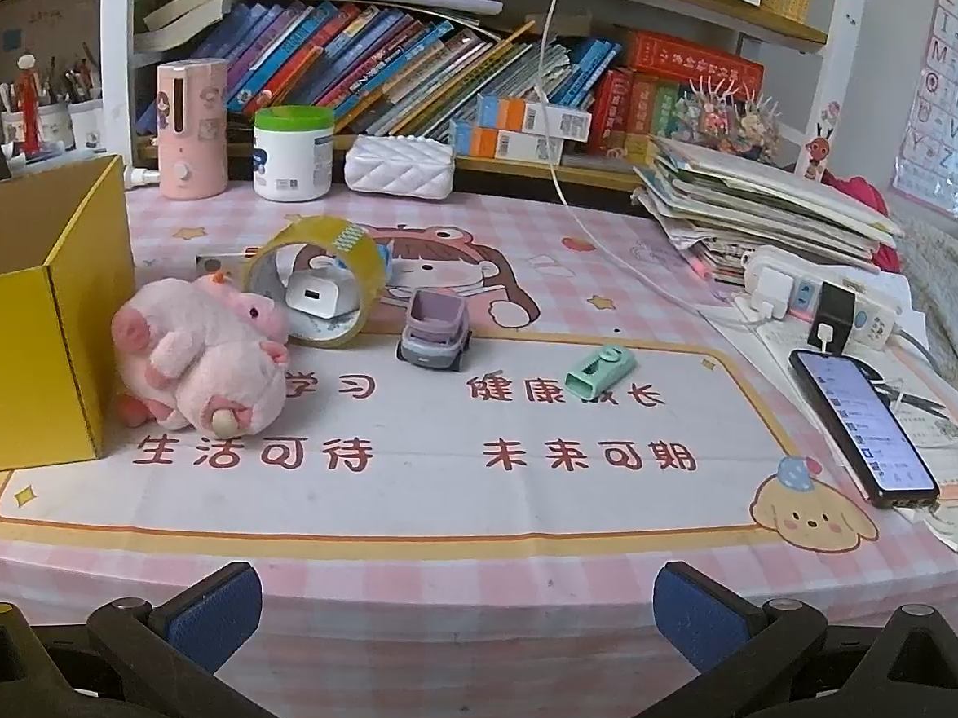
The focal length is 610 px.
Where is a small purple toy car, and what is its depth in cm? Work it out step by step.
Position in the image: (434, 336)
Edge pixels: (426, 369), (447, 294)
Span in pixels = √((447 − 426)² + (369 − 294)²) = 78 px
Actual span ≈ 5.2 cm
Depth = focal length × actual span / span in pixels = 610 × 5.2 / 78 = 40.7 cm
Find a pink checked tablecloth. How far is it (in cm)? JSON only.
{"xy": [443, 574], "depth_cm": 27.5}
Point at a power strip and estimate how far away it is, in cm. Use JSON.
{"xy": [871, 323], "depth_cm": 49.8}
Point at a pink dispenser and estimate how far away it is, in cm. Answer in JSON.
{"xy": [192, 126], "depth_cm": 57.1}
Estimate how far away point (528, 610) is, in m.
0.27
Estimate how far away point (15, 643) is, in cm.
6.6
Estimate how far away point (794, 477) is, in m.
0.36
